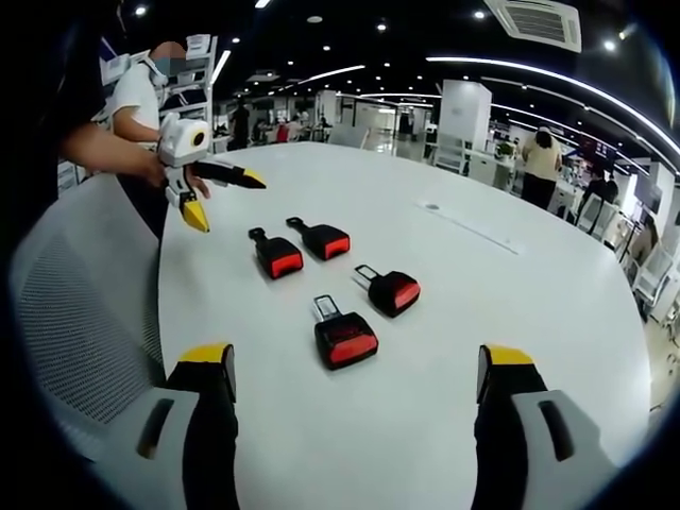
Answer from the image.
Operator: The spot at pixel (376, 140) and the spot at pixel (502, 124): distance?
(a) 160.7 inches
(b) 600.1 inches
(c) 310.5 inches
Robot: a
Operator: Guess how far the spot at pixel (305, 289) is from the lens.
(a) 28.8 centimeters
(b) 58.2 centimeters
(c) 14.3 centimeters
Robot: a
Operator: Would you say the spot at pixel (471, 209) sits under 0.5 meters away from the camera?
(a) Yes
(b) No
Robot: b
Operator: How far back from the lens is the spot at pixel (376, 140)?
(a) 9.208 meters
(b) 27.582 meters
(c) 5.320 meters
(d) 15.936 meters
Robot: c
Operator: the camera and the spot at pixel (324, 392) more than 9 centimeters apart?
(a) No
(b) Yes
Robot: b
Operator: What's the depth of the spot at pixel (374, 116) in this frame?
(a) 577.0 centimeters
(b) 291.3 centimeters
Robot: a
